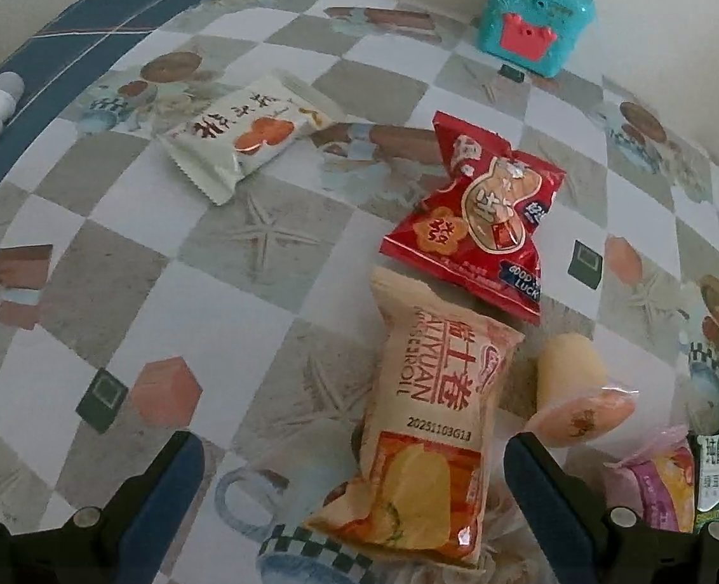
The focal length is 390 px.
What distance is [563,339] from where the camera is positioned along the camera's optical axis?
141 mm

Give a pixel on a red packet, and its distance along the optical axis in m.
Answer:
(481,216), 0.147 m

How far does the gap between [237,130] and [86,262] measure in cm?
10.0

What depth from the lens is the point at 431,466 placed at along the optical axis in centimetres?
10.4

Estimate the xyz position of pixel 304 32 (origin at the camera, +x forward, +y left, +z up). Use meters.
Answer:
(0.257, 0.042, 0.207)

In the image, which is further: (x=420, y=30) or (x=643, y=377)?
(x=420, y=30)

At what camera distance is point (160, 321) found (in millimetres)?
152

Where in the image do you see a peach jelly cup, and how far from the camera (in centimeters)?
(576, 400), 11.5 centimeters

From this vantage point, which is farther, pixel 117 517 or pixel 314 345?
pixel 314 345

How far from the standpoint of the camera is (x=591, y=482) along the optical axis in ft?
0.446

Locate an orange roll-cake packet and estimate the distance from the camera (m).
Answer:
(430, 432), 0.107 m

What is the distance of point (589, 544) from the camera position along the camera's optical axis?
0.186 ft

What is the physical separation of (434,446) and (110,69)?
34.7cm

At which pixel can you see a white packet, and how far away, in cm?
[246,134], 17.4 cm

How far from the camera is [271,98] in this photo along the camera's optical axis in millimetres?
190

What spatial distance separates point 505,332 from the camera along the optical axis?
136 mm

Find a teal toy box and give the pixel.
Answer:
(538, 13)

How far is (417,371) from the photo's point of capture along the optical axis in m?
0.116

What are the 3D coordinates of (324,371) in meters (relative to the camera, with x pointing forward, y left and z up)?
(0.150, 0.014, -0.031)

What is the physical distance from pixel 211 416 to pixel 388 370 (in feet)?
0.237

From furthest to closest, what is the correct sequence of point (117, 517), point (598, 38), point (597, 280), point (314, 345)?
point (598, 38) > point (597, 280) > point (314, 345) > point (117, 517)

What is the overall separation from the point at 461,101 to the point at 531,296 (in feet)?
0.475
